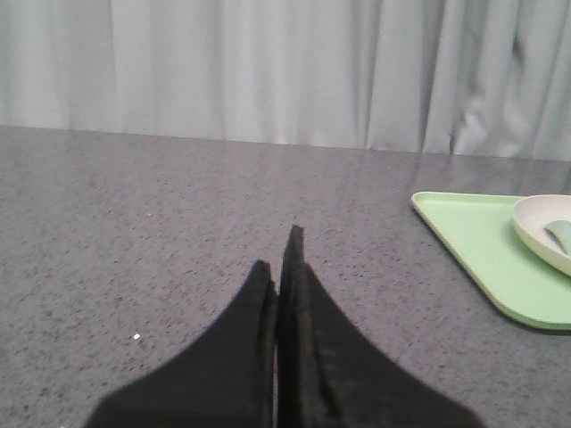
Estimate depth: point <423, 298>.
A: 391 millimeters
B: 1286 millimeters
C: 2332 millimeters
D: 709 millimeters
Answer: A
Is point <168, 220> less than 210 millimeters out from the lens?
A: Yes
B: No
Answer: B
how far away is point <490, 128> from the camera in this shot
A: 1697 millimeters
B: 3471 millimeters
C: 406 millimeters
D: 830 millimeters
Answer: D
Could you estimate how much farther point <30, 413> is from the camera than point <264, 366>?
A: 175 millimeters
B: 347 millimeters
C: 687 millimeters
Answer: A
Let me know the depth of point <435, 258>.
A: 682 millimeters
B: 461 millimeters
C: 211 millimeters
D: 312 millimeters
Answer: B
Depth of point <57, 303> from the viewer?
A: 694 millimeters
B: 343 millimeters
Answer: B
What is the distance between point <168, 220> and point <490, 128>, measured point to point?
A: 1187 millimeters
B: 638 millimeters
C: 343 millimeters
D: 2209 millimeters
Answer: B
